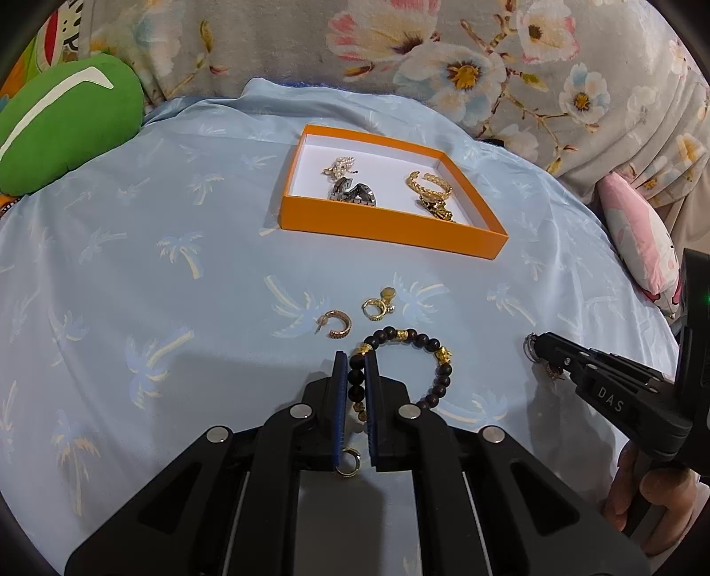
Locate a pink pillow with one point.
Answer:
[639,239]

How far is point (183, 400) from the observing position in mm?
106

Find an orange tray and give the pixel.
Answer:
(386,231)

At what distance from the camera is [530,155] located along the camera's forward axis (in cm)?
50.5

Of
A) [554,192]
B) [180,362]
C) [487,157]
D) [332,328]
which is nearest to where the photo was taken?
[180,362]

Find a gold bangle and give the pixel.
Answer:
[428,184]

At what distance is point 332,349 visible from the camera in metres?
0.15

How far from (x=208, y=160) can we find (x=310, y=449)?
31.5 cm

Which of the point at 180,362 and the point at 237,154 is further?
the point at 237,154

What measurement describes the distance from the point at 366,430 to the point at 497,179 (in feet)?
1.43

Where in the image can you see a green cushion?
[62,120]

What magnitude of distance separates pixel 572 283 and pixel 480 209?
0.523 ft

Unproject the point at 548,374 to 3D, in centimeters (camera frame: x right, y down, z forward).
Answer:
(15.1, 6.8, 16.6)

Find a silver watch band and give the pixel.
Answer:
(353, 195)

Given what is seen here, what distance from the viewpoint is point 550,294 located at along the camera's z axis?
0.24 metres

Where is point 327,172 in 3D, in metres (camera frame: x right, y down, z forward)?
(-0.031, -0.128, 0.283)

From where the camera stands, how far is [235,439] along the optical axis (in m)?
0.06

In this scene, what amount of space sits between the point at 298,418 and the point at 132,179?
31.8cm

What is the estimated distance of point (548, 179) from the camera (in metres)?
0.51

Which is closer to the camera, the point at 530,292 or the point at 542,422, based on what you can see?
the point at 542,422

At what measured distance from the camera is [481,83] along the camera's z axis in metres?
0.38

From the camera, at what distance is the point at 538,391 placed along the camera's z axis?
0.15 metres
